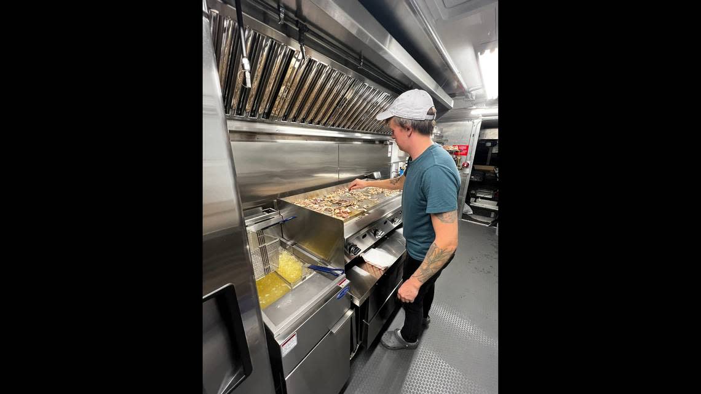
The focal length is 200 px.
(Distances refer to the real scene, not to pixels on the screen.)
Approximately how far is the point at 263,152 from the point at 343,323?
1.47 m

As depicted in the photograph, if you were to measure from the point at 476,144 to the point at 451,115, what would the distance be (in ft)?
2.63

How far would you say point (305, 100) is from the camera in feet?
5.80

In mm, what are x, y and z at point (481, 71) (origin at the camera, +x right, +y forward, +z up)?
(1714, 2637, 1645)

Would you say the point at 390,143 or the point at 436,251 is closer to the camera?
the point at 436,251

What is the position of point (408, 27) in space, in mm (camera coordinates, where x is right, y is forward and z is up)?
(488, 1689, 1426)

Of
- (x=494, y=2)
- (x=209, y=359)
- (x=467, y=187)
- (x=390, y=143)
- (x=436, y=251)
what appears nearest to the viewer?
(x=209, y=359)

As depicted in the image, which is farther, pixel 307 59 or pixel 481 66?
pixel 481 66

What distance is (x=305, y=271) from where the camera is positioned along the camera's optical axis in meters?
1.38

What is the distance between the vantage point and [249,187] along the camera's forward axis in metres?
1.69

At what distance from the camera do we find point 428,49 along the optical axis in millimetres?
2037

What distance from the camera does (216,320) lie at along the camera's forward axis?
637mm

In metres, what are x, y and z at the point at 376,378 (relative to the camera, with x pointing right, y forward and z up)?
(0.20, 1.54, -1.39)

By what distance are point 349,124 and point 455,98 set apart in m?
2.83

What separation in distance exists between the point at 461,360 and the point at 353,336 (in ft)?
3.15

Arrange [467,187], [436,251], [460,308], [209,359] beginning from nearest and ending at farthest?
[209,359]
[436,251]
[460,308]
[467,187]

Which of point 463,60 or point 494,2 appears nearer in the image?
point 494,2

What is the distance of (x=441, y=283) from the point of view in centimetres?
255

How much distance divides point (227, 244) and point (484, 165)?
5.24 meters

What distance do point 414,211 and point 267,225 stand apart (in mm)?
962

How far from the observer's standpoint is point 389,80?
2.21 m

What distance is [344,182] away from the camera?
267 cm

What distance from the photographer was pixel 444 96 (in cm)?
277
